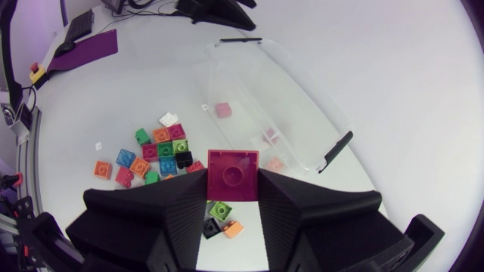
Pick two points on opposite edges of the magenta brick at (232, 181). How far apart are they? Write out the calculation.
True span ≈ 3.2 cm
Edges: (232, 150), (232, 201)
Apparent span = 201 − 150 = 51 px
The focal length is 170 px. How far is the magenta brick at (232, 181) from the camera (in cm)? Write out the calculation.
Depth = focal length × true span ÷ apparent span = 170 × 3.2 ÷ 51 = 10.7 cm
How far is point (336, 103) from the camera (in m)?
0.295
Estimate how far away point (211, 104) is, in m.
0.387
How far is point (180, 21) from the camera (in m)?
0.695
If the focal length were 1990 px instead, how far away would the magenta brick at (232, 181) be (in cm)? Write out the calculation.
Depth = focal length × true span ÷ apparent span = 1990 × 3.2 ÷ 51 = 124.9 cm
